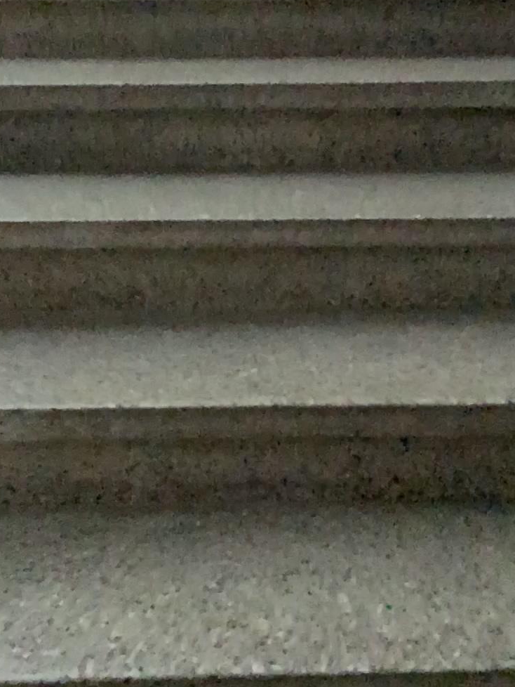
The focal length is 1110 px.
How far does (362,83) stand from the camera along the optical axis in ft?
6.13

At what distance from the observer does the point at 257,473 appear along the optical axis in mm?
1468

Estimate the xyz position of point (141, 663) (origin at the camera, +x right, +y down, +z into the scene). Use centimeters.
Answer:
(-12, 33, 118)

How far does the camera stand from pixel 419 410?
4.70 feet

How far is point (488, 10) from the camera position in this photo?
2.13 meters

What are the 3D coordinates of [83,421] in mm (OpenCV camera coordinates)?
(-220, 98, 1405)

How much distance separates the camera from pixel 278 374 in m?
1.48

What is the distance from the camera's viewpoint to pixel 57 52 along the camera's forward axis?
200cm

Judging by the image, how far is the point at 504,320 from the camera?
1685mm

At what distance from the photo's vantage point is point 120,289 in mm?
1681

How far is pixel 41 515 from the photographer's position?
4.78 feet

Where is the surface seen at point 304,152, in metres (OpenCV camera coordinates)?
(0.08, -0.33, 1.90)
